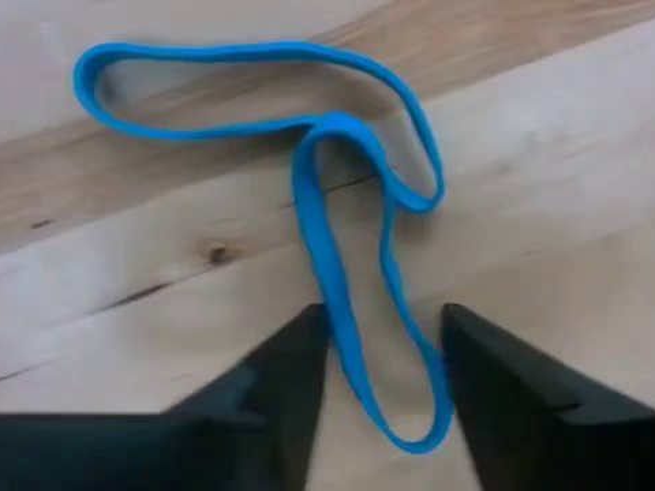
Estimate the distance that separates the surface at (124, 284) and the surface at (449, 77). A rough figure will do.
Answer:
8 cm
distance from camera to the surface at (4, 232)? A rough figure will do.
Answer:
10 cm
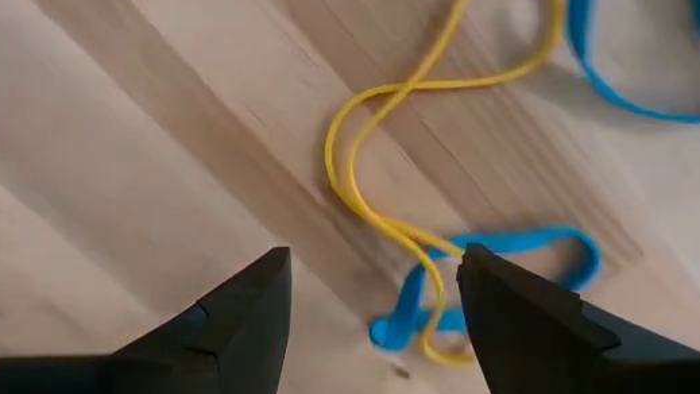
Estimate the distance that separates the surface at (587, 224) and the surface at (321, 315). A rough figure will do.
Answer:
9 cm
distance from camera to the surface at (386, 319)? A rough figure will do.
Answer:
14 cm
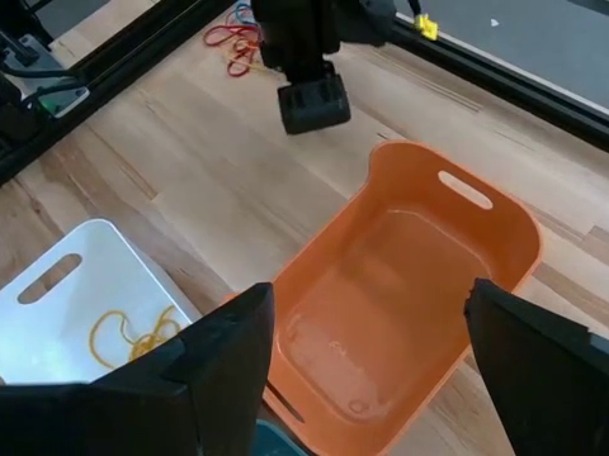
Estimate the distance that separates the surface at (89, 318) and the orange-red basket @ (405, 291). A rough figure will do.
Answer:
29 cm
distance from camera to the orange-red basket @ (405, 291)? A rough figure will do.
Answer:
34 cm
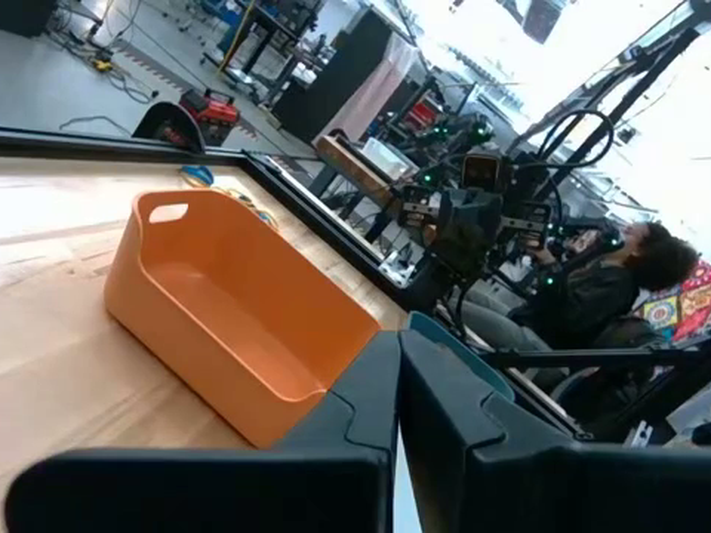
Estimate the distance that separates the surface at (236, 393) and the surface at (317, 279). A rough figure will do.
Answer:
14 cm
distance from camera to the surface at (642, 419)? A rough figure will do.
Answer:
73 cm
